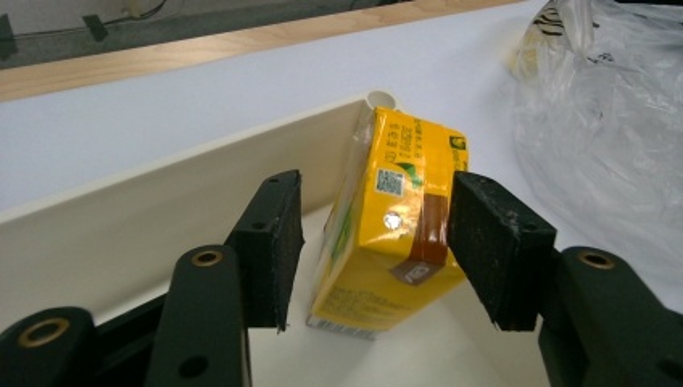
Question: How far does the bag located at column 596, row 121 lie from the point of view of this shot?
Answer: Approx. 0.232 m.

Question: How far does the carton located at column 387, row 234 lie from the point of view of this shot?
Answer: Approx. 0.117 m.

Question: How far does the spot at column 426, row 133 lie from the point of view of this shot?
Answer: Approx. 0.141 m.

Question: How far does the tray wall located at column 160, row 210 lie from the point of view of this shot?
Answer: Approx. 0.154 m.

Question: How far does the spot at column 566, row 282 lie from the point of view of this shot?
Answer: Approx. 0.067 m.

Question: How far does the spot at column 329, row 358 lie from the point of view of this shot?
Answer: Approx. 0.191 m.

